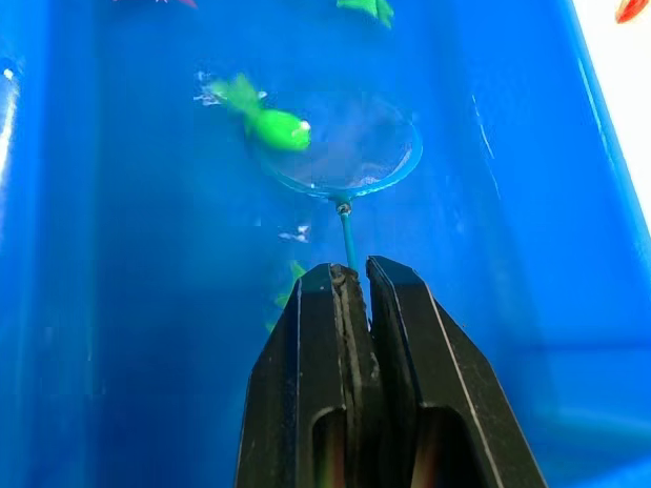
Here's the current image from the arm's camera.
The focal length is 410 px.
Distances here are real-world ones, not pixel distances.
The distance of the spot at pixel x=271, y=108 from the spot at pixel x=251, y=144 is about 2 centimeters.
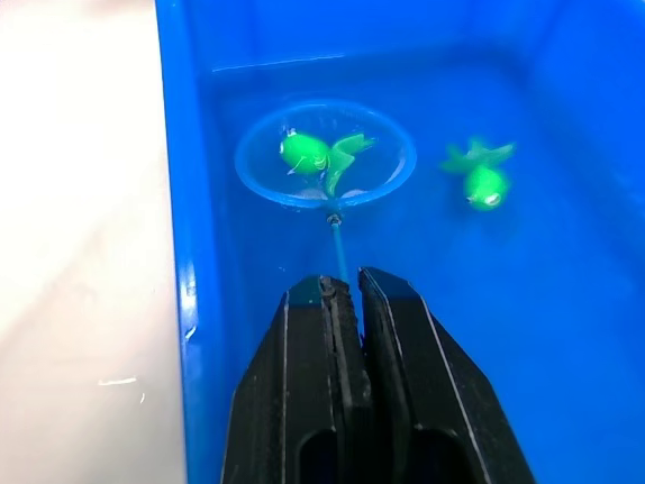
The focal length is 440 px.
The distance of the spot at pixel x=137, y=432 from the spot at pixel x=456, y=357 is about 13 centimeters.
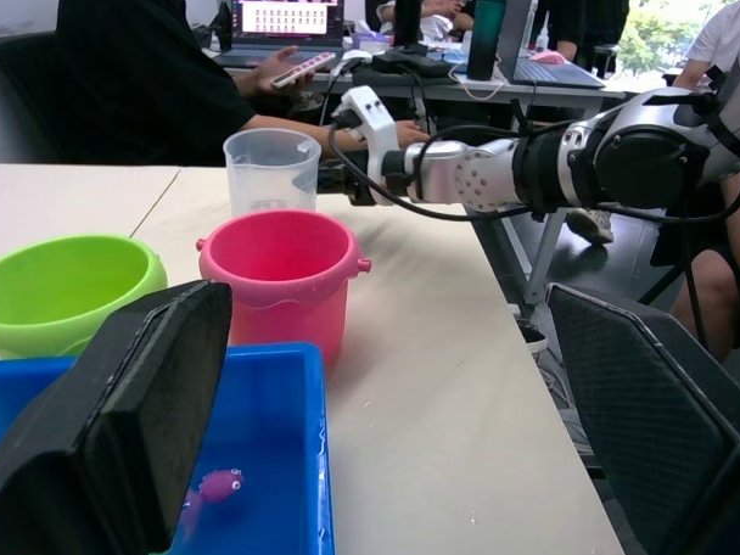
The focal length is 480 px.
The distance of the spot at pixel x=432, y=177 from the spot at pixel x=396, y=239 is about 11 centimeters.
